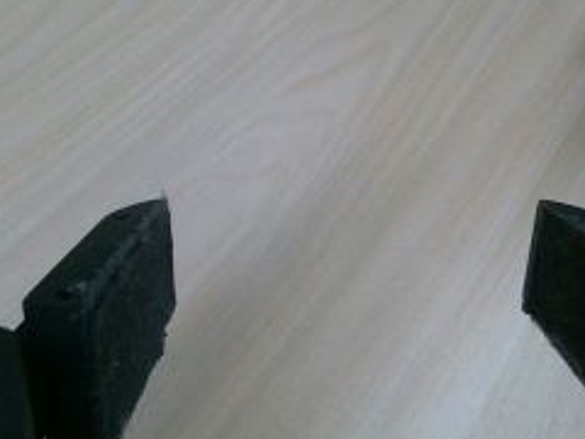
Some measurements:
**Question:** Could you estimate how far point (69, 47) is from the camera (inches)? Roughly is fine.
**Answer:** 10

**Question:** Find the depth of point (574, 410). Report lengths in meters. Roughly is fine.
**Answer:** 0.22

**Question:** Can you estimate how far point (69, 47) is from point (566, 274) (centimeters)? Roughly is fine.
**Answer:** 24

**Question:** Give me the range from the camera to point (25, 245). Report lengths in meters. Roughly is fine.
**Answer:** 0.21

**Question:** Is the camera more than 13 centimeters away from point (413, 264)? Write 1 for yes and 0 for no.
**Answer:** 1

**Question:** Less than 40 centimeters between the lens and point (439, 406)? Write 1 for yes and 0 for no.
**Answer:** 1

